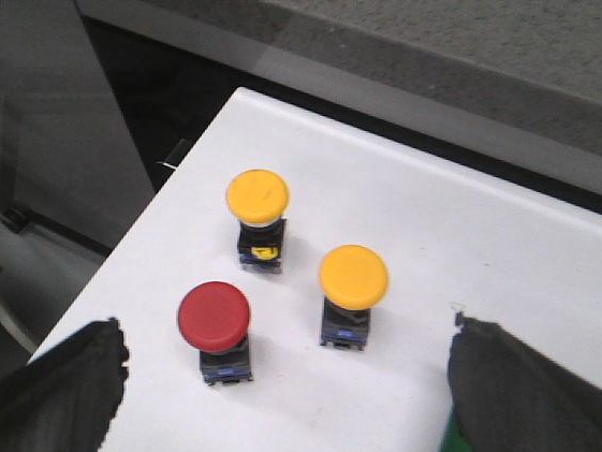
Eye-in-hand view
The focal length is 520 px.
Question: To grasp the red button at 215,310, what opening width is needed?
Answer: 1.4 inches

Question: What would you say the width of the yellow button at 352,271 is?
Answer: 1.4 inches

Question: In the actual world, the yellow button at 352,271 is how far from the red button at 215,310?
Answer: 3.0 inches

